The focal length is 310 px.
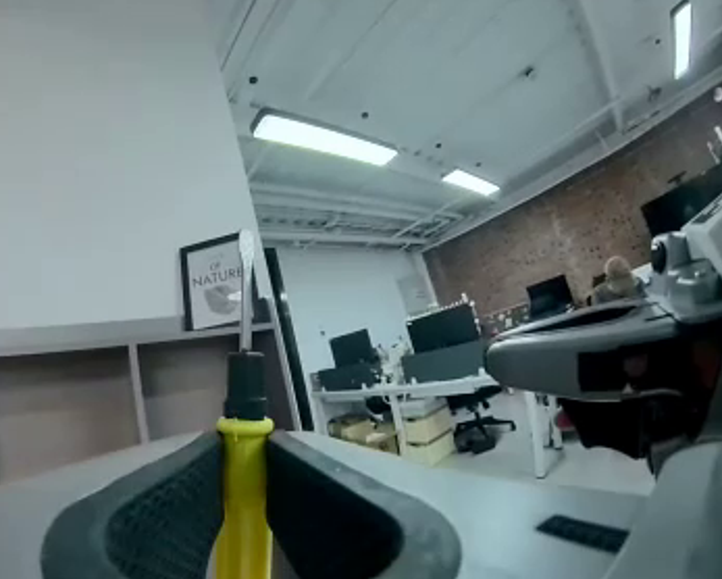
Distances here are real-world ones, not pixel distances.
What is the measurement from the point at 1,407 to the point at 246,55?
2.12m

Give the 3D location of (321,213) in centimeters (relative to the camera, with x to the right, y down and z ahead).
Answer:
(-50.1, -103.2, 420.6)

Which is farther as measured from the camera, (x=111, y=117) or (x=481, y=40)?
(x=481, y=40)

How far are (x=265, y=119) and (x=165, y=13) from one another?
0.82 meters

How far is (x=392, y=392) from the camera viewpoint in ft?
10.08

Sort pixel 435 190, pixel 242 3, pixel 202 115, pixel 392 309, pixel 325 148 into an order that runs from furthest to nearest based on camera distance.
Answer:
pixel 392 309 > pixel 435 190 > pixel 325 148 > pixel 242 3 > pixel 202 115

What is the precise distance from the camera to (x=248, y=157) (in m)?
2.47

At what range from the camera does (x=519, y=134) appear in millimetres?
3774

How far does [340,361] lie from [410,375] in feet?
3.47

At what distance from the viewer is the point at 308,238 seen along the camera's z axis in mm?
4322

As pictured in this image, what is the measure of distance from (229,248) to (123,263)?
232mm

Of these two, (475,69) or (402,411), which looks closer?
(475,69)

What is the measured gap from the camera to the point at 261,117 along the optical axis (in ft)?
5.21

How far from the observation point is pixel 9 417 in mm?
284

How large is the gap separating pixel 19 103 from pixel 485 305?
20.082 ft

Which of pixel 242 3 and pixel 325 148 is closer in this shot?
pixel 242 3

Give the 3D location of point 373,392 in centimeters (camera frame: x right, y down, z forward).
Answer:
(15.8, 104.2, 322.9)

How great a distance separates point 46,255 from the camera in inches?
15.50

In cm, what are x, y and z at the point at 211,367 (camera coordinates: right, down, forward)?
(-29.8, 16.7, 58.1)

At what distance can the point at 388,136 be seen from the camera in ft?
9.99

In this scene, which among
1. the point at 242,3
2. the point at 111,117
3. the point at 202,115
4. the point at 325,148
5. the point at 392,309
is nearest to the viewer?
the point at 111,117

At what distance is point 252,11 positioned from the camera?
1.32 metres

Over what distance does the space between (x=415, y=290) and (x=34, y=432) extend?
589.8 cm
